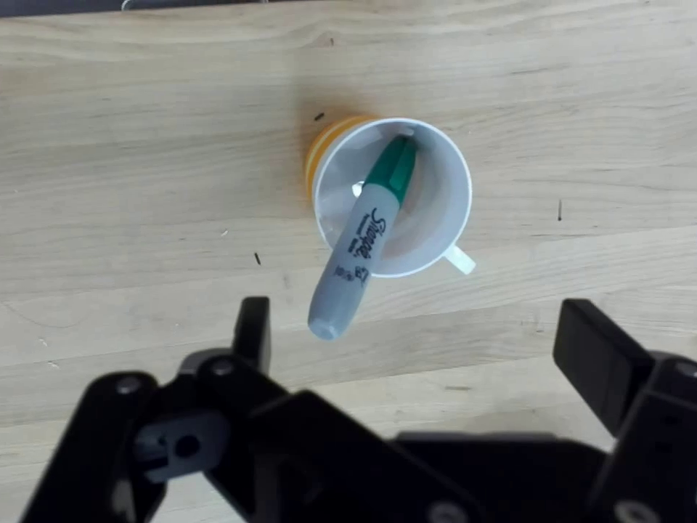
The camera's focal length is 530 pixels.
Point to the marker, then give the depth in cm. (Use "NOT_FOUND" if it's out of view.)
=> (348, 262), 23.2 centimetres
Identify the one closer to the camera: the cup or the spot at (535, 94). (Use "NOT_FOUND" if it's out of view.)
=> cup
